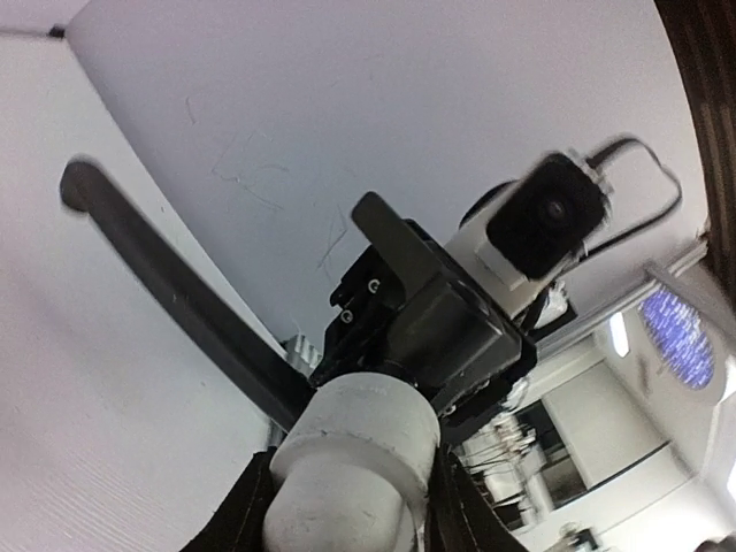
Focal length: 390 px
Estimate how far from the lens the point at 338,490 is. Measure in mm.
71 mm
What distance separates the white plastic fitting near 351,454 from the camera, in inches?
3.1 in
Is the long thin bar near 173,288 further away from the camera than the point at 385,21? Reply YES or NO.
NO
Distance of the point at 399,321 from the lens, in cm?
13.5 cm
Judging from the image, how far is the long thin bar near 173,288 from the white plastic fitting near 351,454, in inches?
4.5 in
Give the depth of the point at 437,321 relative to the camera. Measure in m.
0.126 m
